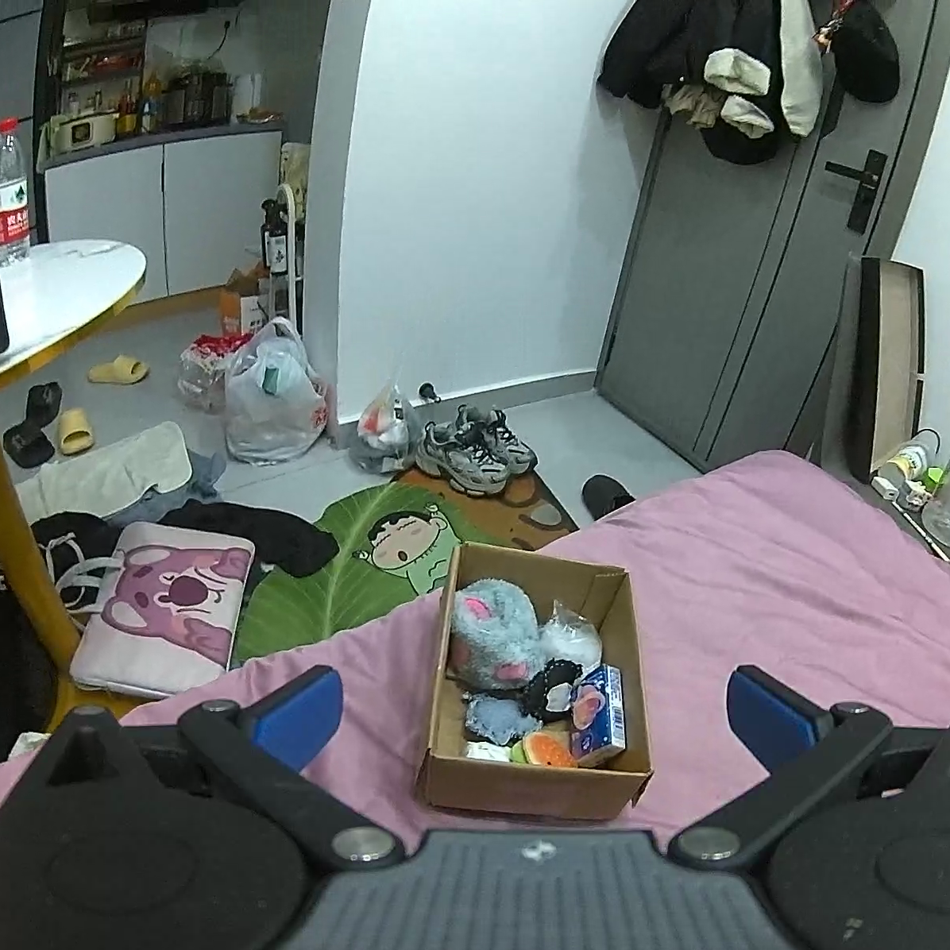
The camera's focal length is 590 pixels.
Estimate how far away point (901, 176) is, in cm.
94.9
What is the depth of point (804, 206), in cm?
117.4
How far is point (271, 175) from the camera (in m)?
1.830
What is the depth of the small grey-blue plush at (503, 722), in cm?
47.8
